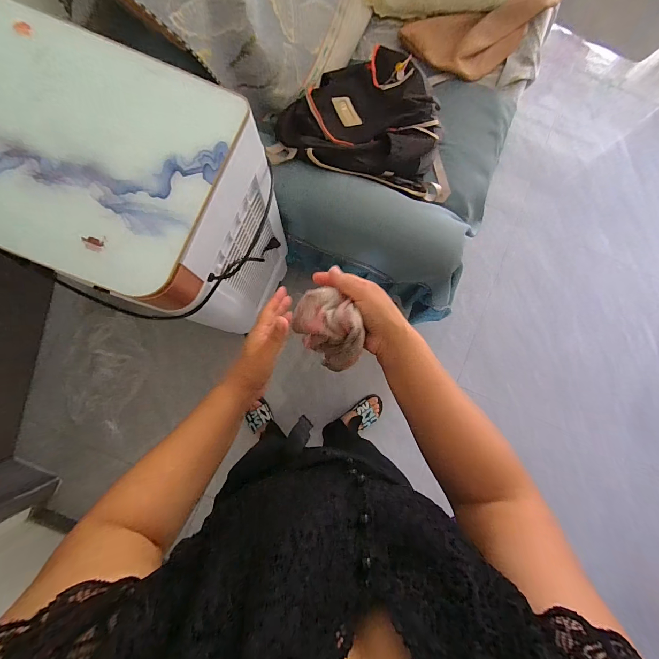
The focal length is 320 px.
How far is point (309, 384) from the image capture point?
132.7 centimetres

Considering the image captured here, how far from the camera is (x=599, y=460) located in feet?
4.65

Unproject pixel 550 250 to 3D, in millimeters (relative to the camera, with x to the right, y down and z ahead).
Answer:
(999, -360, 1439)

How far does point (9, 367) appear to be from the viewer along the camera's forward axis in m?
1.14

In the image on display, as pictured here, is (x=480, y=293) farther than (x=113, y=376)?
Yes

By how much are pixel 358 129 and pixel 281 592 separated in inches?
38.59

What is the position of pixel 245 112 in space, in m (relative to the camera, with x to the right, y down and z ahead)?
(-0.120, -0.313, 0.457)

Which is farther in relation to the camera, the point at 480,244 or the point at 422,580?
the point at 480,244

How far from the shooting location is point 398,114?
2.894 feet

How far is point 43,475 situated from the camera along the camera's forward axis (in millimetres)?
1319

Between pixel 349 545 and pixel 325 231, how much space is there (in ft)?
2.75

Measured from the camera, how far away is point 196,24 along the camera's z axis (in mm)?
614

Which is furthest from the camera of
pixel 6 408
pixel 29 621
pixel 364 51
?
pixel 6 408

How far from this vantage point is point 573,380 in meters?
1.44

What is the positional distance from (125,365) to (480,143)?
150.6 cm

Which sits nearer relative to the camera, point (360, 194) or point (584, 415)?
point (360, 194)

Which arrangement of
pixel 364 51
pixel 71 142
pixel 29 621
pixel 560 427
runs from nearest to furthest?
pixel 29 621 → pixel 71 142 → pixel 364 51 → pixel 560 427

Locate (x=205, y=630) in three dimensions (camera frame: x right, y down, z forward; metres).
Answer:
(-0.063, 0.152, 0.161)

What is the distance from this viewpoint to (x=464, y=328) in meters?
1.43

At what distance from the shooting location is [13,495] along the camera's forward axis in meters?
1.20

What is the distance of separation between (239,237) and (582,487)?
5.973 ft

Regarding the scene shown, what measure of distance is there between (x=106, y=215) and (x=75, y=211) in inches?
1.47

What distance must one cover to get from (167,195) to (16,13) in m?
0.34
